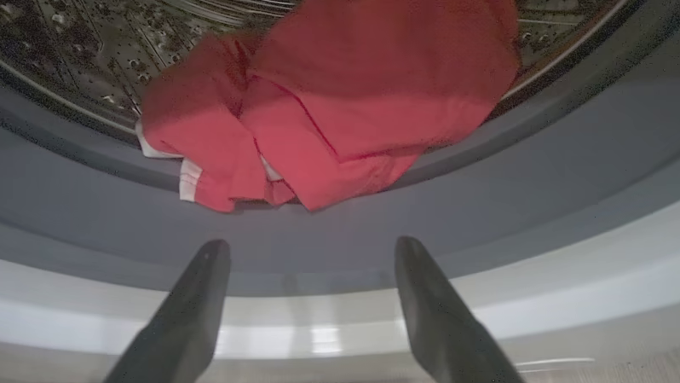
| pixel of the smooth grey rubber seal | 37,194 |
